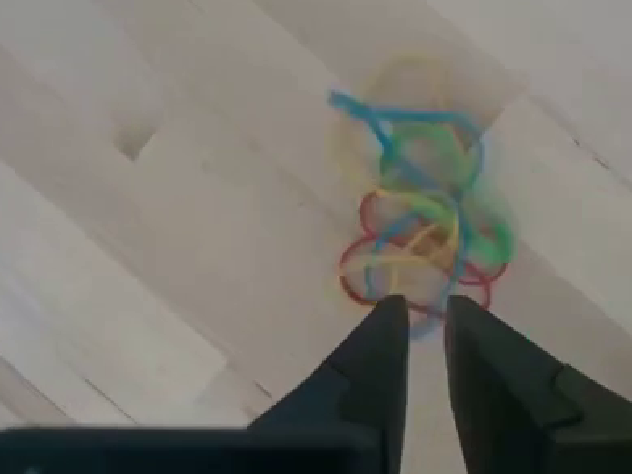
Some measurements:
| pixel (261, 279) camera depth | 254 millimetres |
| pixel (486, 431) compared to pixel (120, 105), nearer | pixel (486, 431) |
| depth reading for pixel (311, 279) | 247 millimetres |
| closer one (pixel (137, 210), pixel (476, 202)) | pixel (476, 202) |
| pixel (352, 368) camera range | 69 millimetres |
